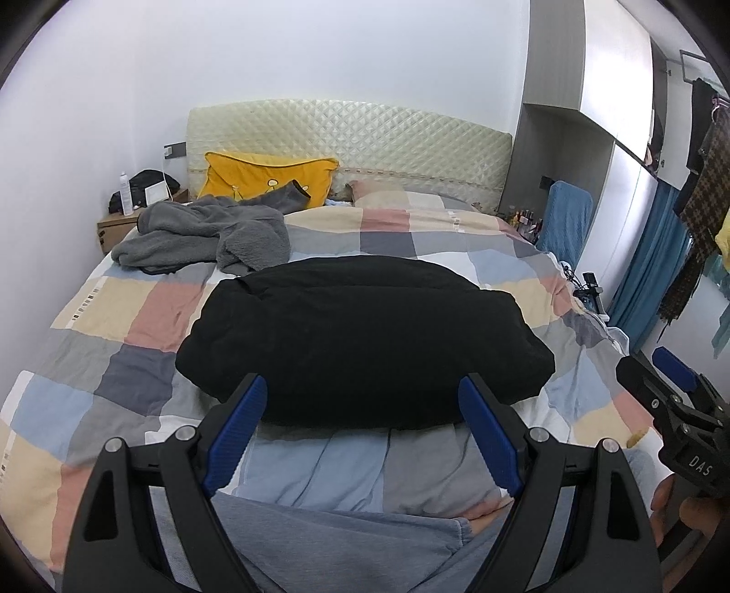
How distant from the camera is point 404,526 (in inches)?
9.08

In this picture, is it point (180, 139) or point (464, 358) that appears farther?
point (180, 139)

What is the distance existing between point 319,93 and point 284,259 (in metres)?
0.922

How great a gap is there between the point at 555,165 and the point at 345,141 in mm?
1243

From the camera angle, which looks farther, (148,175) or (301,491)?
(148,175)

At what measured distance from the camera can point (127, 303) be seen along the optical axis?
495 mm

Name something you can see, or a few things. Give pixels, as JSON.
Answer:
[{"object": "bed", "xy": [114, 329]}]

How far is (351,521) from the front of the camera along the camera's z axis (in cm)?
22.1

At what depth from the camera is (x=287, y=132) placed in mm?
1072

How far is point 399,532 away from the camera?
0.214 meters

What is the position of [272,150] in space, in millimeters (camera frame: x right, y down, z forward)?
(-401, -680, 1100)

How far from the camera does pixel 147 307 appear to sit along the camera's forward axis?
0.501 meters

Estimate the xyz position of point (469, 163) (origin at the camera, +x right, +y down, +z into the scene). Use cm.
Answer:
(54.9, -69.4, 123.1)

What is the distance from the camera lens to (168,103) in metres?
0.908

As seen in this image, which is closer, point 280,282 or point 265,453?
point 265,453

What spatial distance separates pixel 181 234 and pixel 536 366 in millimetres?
879

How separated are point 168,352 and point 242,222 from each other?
40.9cm

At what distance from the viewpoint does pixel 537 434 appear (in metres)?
0.068
